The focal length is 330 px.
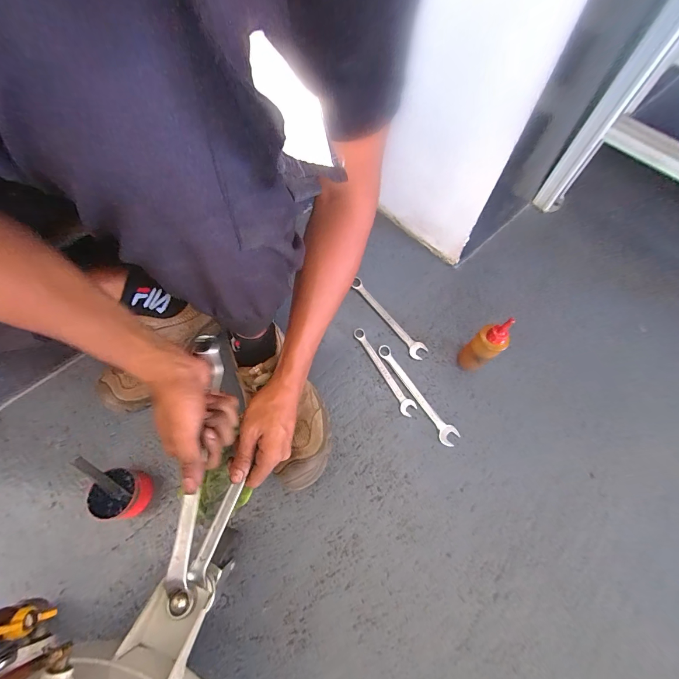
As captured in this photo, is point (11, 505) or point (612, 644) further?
point (11, 505)

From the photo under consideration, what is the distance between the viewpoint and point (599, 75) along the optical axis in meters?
0.52

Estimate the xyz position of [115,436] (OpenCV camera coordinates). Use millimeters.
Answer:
(-364, 158, 532)

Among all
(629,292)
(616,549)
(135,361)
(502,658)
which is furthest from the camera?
(629,292)

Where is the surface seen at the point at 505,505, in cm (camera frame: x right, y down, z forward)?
(24.9, 24.7, 48.5)

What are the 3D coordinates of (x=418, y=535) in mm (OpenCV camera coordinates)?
(114, 282, 469)

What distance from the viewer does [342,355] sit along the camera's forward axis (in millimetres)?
587

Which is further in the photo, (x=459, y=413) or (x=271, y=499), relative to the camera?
(x=459, y=413)

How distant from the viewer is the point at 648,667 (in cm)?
42.6

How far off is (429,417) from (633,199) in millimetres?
552

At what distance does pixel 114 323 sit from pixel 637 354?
2.687 feet

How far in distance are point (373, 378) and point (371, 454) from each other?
126 mm

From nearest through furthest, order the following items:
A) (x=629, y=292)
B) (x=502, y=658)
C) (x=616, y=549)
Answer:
(x=502, y=658), (x=616, y=549), (x=629, y=292)

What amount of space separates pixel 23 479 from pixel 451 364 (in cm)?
71.1

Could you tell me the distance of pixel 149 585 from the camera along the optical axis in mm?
442

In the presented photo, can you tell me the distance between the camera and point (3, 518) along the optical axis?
47.8cm

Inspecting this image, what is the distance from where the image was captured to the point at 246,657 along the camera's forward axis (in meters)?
0.41

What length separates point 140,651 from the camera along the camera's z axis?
0.32 metres

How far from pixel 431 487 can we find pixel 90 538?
49.6cm

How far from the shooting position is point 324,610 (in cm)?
43.2

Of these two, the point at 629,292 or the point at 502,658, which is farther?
the point at 629,292

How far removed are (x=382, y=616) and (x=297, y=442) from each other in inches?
9.82

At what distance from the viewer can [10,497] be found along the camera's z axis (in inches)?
19.35
